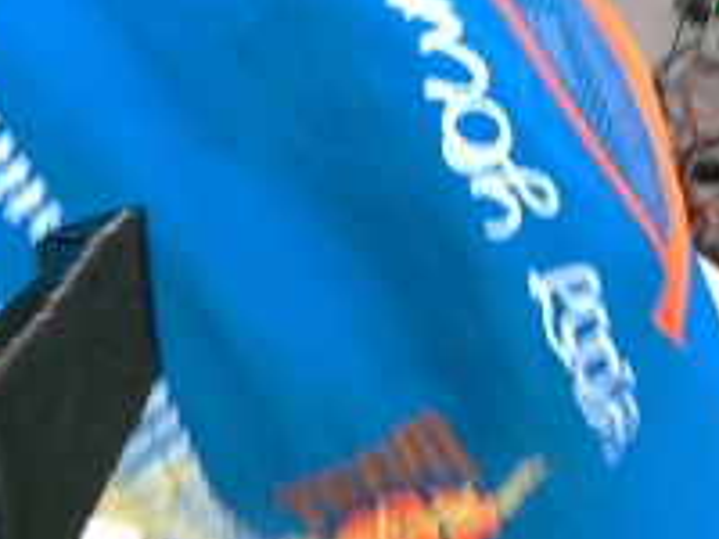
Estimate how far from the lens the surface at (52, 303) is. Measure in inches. Somewhere near 3.0 inches.
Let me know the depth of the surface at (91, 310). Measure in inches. The surface at (91, 310) sits about 3.3 inches away.
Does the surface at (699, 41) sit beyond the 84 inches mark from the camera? No
